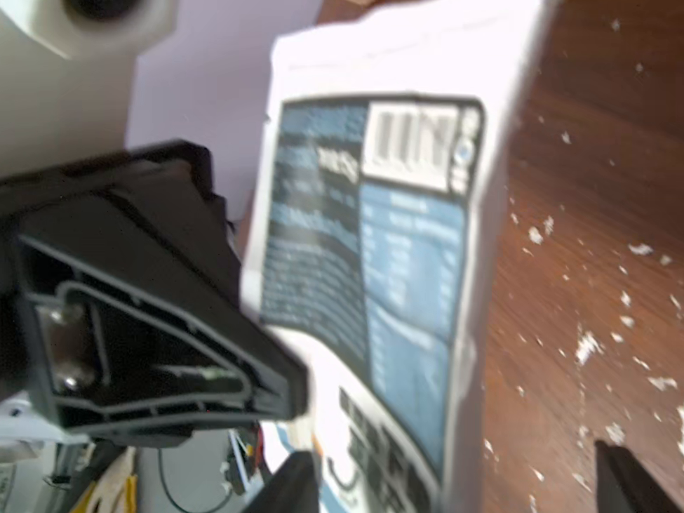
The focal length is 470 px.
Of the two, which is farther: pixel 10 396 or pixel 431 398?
pixel 10 396

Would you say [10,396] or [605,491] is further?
[10,396]

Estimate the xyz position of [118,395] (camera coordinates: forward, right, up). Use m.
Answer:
(0.163, -0.065, -0.038)

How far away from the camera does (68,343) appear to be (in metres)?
0.160

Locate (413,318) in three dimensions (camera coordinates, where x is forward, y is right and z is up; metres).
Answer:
(0.085, 0.014, -0.010)

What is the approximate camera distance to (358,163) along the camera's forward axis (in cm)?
9.8

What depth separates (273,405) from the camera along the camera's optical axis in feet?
0.456

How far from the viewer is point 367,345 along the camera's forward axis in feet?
0.329

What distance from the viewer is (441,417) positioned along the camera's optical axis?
79 mm

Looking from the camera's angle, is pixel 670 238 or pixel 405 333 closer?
pixel 405 333

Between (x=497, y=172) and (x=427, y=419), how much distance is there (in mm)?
41

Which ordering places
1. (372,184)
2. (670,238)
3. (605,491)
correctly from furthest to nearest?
(670,238)
(372,184)
(605,491)

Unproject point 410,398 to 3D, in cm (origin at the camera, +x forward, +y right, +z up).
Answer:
(8.7, 1.3, -2.4)

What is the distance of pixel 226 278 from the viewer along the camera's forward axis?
0.156 metres

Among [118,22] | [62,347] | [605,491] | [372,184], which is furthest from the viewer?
[62,347]

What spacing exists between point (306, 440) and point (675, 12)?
0.267 m

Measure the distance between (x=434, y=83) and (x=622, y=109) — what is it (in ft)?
0.718

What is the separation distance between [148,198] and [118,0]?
0.056 metres

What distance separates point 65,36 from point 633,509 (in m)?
0.155

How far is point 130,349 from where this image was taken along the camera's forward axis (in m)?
0.166

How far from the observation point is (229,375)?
0.503ft

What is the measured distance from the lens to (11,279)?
0.154 meters
